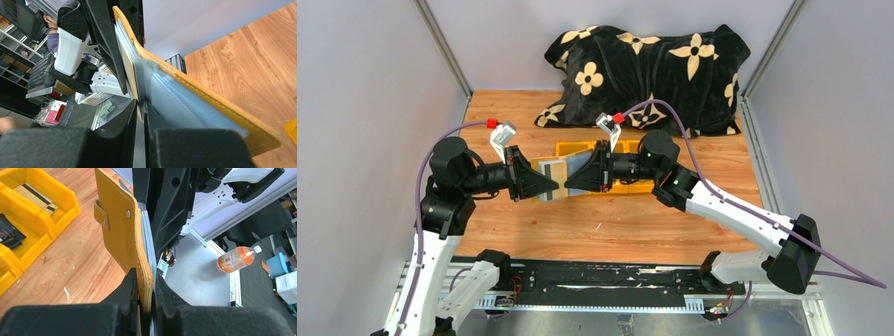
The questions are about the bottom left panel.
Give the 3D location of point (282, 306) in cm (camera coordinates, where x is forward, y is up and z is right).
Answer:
(326.8, -100.4, 248.7)

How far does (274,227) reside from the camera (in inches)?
84.48

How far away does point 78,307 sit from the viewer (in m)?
0.034

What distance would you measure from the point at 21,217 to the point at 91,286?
0.798 feet

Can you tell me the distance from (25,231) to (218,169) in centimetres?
46.3

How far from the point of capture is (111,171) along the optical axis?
770mm

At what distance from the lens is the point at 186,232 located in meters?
0.571

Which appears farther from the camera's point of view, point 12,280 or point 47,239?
point 47,239

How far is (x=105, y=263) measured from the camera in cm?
54.7

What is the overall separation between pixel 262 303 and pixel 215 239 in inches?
53.95

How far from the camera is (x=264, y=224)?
2.235 m

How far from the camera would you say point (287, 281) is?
325.2cm

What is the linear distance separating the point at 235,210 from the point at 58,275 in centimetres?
76.7

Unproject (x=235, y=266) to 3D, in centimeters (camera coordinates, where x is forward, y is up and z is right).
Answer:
(87.6, -7.3, 42.7)

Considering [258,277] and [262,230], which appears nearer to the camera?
[262,230]

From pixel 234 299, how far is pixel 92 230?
73.7 cm

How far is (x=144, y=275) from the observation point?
107 millimetres

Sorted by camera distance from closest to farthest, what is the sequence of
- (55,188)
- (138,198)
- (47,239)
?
1. (138,198)
2. (47,239)
3. (55,188)

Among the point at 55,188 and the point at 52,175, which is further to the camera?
the point at 52,175

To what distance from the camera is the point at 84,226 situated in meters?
0.562

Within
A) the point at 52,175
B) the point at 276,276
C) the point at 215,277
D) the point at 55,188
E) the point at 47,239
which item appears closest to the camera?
the point at 47,239

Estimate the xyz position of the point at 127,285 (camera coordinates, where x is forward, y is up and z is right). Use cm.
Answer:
(10.5, -2.0, -1.3)

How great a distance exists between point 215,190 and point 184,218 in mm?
349
